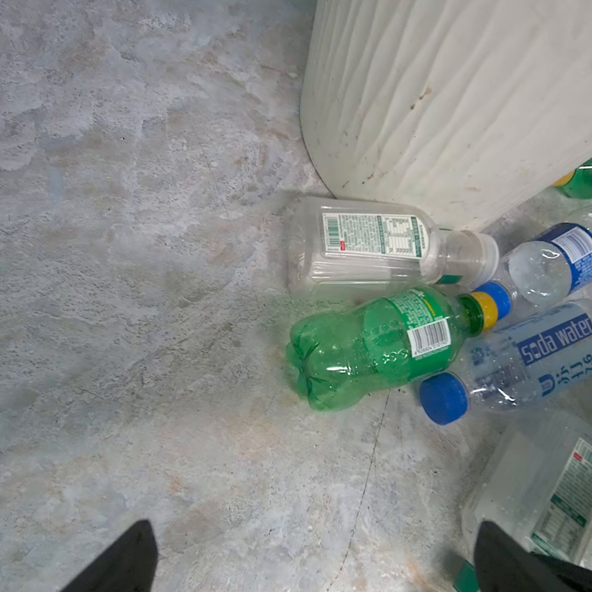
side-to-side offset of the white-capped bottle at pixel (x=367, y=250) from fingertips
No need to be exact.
right by 4 centimetres
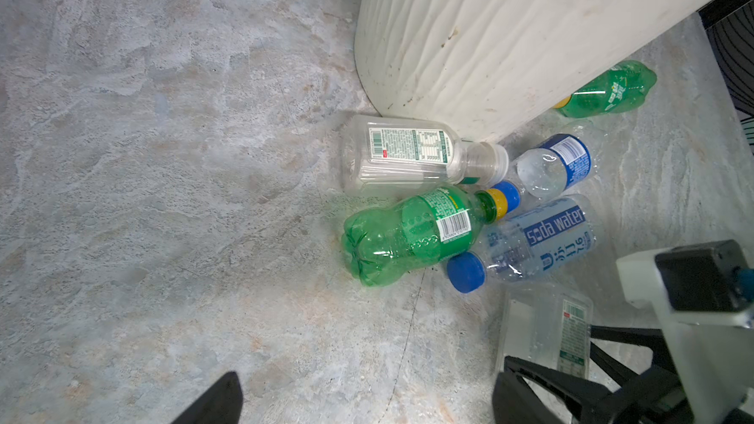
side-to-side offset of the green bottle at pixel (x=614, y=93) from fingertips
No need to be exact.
right by 31 centimetres
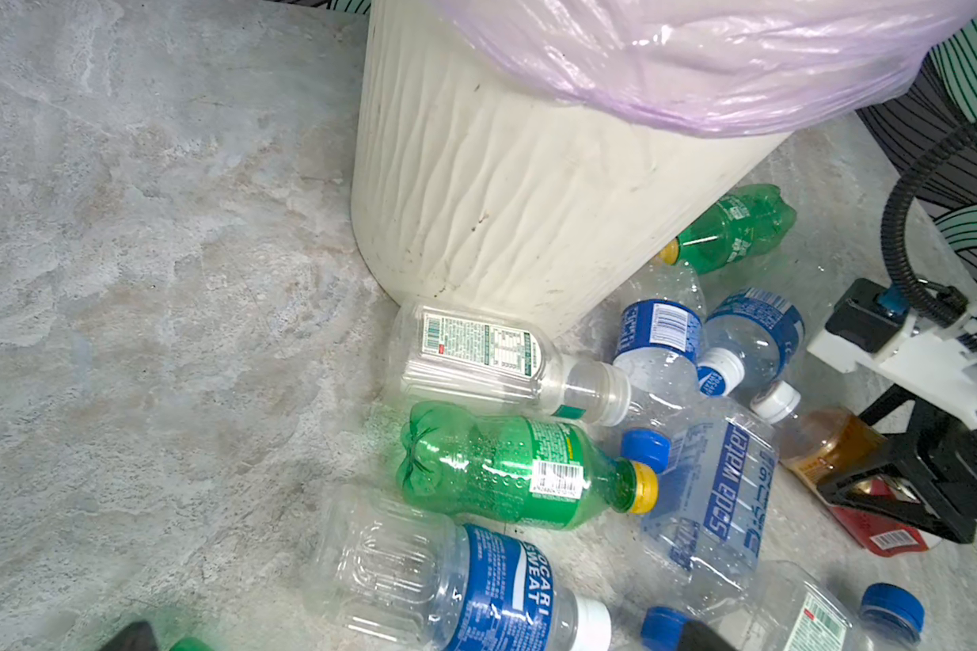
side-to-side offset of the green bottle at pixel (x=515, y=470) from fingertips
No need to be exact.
right by 6 centimetres
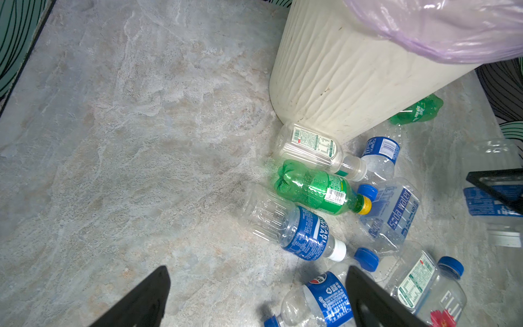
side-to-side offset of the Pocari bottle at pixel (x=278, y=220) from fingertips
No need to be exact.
right by 3 centimetres
